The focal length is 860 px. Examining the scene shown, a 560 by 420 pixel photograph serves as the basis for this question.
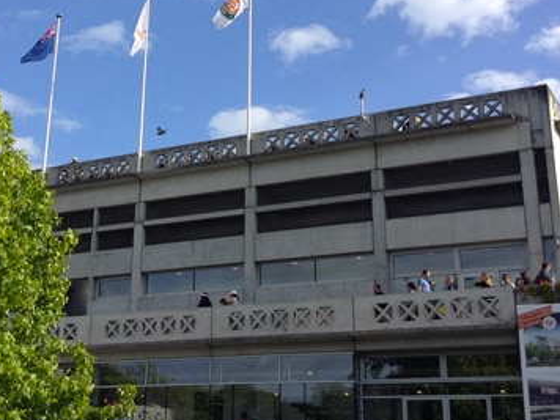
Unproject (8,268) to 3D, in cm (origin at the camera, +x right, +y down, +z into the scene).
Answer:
(-566, 122, 1756)

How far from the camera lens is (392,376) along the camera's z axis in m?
28.9

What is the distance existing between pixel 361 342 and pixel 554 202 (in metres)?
8.07

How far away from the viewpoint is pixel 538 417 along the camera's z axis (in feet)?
84.5

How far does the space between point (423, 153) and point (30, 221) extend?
17.1 meters

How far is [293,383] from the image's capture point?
96.7 feet

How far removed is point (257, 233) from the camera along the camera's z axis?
34.2 metres

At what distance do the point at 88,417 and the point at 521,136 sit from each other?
18.7m

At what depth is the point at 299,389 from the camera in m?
29.3

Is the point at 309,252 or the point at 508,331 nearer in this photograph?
the point at 508,331

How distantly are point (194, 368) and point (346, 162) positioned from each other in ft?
31.9

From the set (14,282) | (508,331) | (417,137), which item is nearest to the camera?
(14,282)

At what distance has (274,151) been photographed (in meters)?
34.4

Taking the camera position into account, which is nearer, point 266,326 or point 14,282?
point 14,282

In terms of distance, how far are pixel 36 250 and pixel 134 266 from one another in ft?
55.0

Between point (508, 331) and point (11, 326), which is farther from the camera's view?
point (508, 331)

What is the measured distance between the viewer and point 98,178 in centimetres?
3743

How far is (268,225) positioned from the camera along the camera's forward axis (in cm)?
3429

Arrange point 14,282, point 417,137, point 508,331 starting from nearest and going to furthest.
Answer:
point 14,282, point 508,331, point 417,137

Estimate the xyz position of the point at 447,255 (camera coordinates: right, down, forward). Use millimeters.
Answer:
(5941, 1627, 31553)

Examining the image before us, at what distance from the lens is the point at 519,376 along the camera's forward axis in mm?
27278

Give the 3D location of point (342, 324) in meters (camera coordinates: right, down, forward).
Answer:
(2.03, 3.79, 28.85)

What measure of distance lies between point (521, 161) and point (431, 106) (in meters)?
3.93
